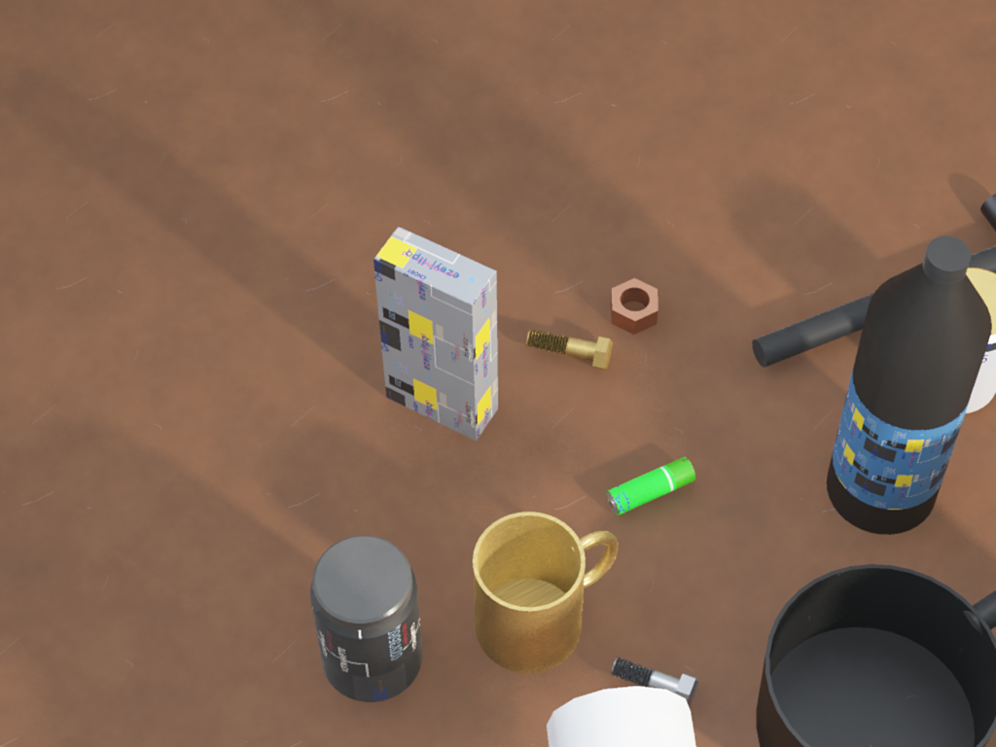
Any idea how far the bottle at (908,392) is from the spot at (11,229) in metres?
Best guess: 0.81m.
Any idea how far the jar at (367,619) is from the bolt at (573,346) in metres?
Best guess: 0.36m.
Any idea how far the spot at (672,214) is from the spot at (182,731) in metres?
Best guess: 0.62m.
